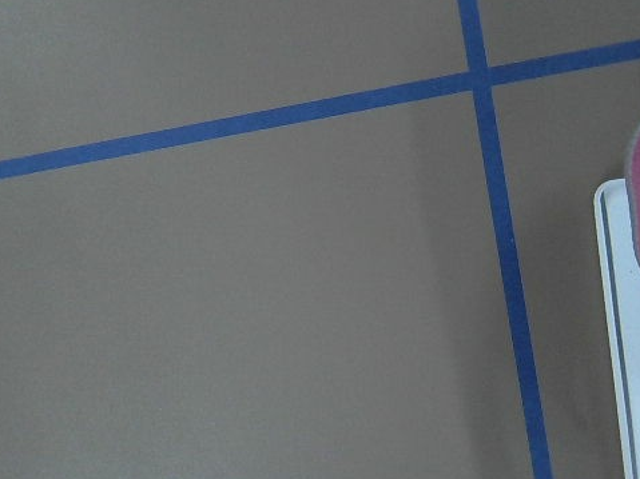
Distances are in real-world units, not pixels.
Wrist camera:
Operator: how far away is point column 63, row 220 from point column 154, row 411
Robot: The Euclidean distance from point column 154, row 411 to point column 63, row 220 measures 4.8 in.
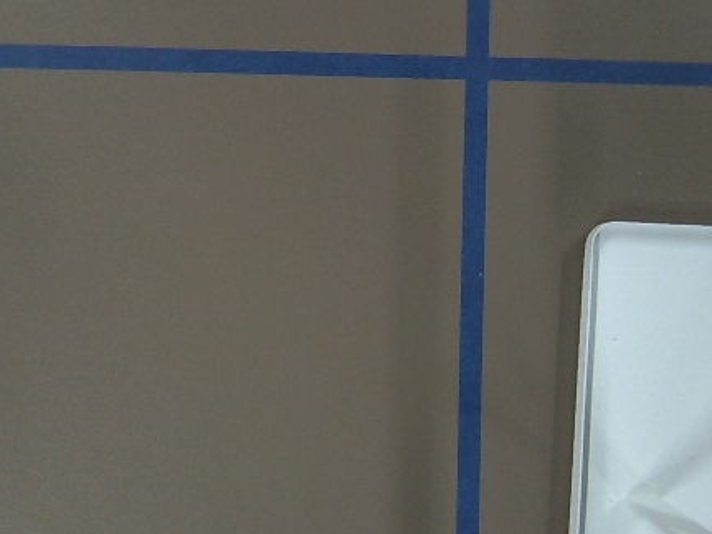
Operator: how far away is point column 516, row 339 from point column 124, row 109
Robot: The Euclidean distance from point column 124, row 109 to point column 516, row 339 measures 7.7 in.
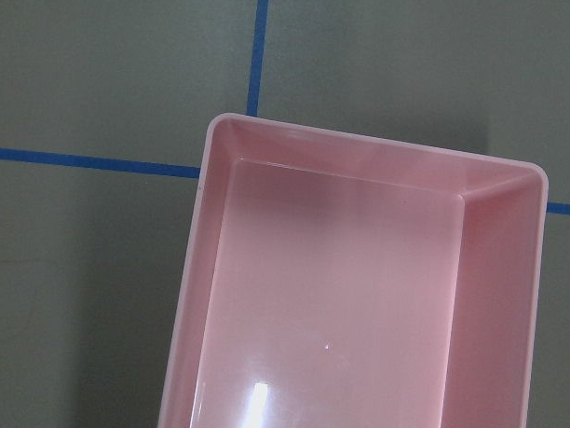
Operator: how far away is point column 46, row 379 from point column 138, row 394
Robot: The Euclidean distance from point column 138, row 394 to point column 46, row 379 measures 3.1 in.
